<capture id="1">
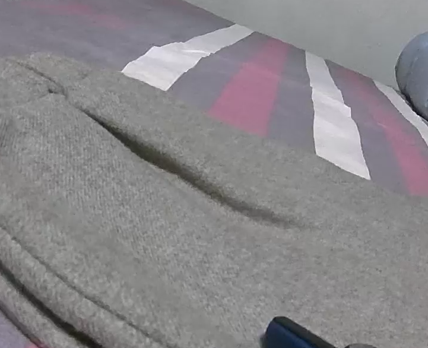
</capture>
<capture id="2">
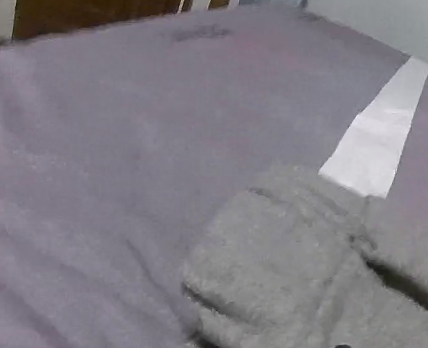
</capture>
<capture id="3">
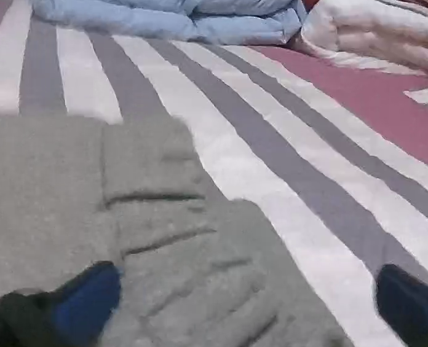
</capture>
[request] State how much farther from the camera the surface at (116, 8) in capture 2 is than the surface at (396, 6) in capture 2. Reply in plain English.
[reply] The extra depth of the surface at (116, 8) in capture 2 over the surface at (396, 6) in capture 2 is 341 mm.
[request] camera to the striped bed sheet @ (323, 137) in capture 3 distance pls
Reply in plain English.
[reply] Along the camera's viewing axis, the striped bed sheet @ (323, 137) in capture 3 is 469 mm out.
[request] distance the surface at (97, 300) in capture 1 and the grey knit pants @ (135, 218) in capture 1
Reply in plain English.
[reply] The surface at (97, 300) in capture 1 and the grey knit pants @ (135, 218) in capture 1 sit about 50 mm from each other.
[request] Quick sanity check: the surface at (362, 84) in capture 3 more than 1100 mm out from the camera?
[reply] No
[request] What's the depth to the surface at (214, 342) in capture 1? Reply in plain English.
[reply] In camera coordinates, the surface at (214, 342) in capture 1 has a depth of 129 mm.
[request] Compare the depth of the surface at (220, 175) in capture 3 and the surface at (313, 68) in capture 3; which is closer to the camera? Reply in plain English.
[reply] Of the surface at (313, 68) in capture 3 and the surface at (220, 175) in capture 3, the one nearer the lens is the surface at (220, 175) in capture 3.
